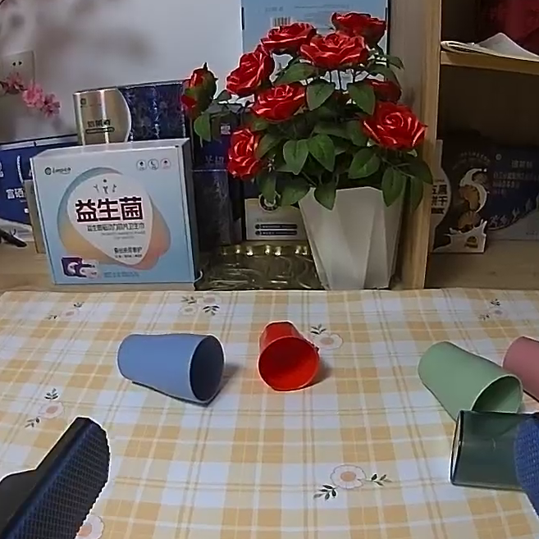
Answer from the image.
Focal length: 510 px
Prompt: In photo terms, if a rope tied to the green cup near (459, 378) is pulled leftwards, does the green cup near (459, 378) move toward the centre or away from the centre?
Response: toward the centre

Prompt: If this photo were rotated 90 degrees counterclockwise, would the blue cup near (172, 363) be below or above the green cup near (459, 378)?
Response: below

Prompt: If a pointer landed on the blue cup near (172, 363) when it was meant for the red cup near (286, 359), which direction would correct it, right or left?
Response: right

